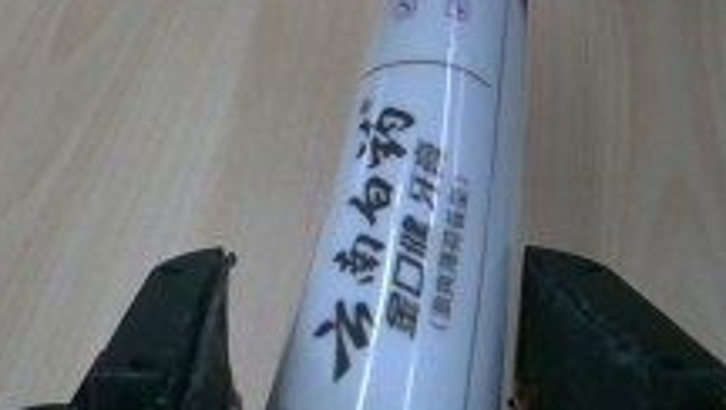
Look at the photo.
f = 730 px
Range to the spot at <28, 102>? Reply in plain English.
Looking through the camera, the spot at <28, 102> is about 9.2 in away.

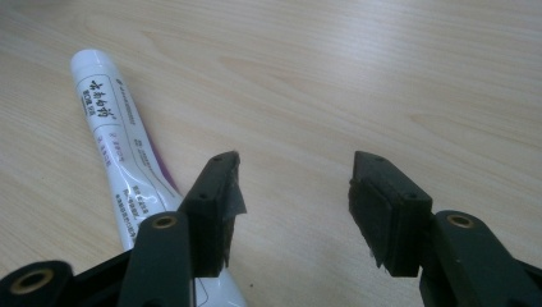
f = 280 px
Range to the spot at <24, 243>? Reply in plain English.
Looking through the camera, the spot at <24, 243> is about 5.8 in away.

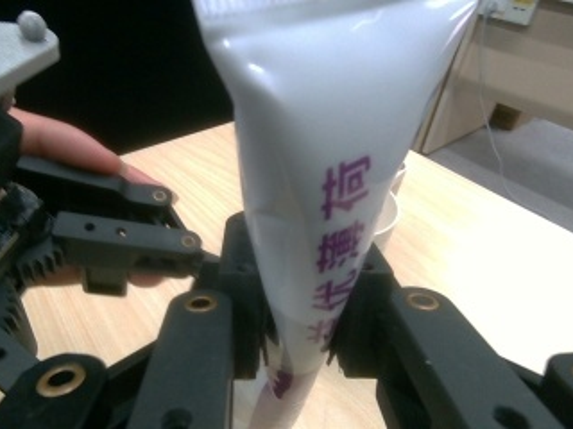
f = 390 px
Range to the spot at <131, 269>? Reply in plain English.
Looking through the camera, the spot at <131, 269> is about 5.2 in away.

